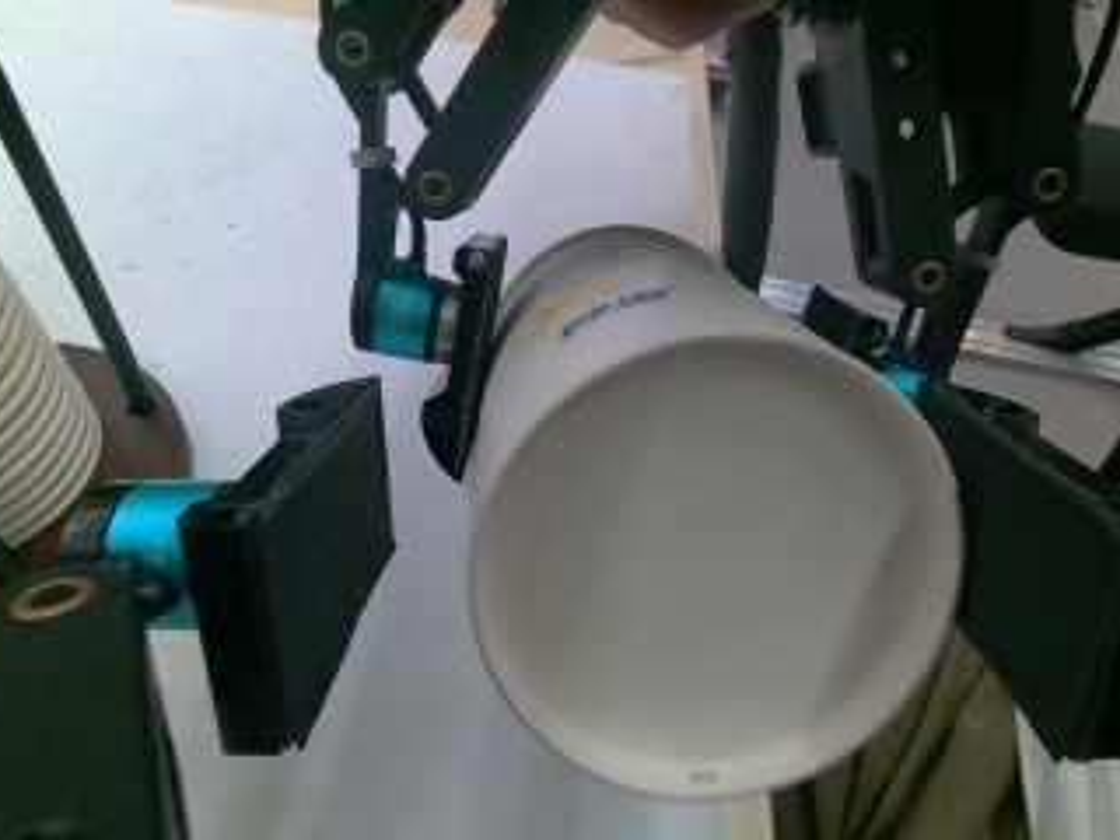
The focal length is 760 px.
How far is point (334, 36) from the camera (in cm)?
11.0
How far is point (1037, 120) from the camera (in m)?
0.119
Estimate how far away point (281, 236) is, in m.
0.313
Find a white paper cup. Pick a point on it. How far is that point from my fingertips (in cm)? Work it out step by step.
Where the fingertips would meet: at (642, 470), depth ≈ 11.4 cm
White paper cup: at (715, 498), depth ≈ 7.9 cm
Ahead = object depth - fingertip depth = 7.9 - 11.4 = -3.5 cm
Right of the fingertips ≈ 0.5 cm
Down from the fingertips ≈ 0.1 cm
Total distance = √(ahead² + right² + down²) = √((-3.5)² + 0.5² + 0.1²) = 3.5 cm
